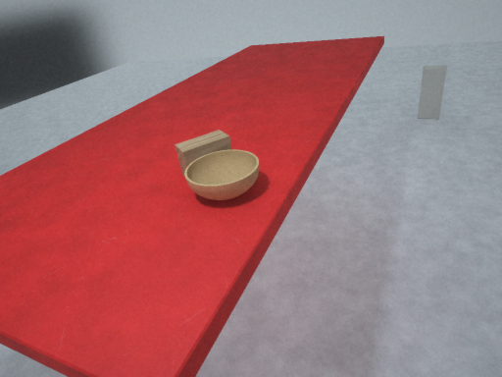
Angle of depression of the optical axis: 31°
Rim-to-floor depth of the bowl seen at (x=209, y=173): 38 mm
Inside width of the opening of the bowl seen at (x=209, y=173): 99 mm
